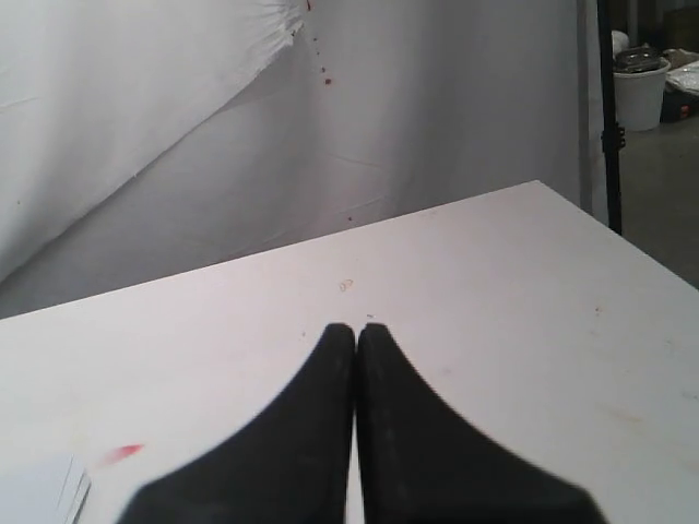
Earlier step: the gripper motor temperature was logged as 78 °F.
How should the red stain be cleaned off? Wipe gently with a damp cloth.
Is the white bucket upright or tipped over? Upright.
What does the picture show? A mostly bare, stained white tabletop in front of a pale hanging sheet, with dark gripper fingers in the foreground and a white bucket in the background.
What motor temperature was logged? The logged gripper motor temperature was 78 °F.
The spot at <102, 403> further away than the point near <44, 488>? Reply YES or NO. YES.
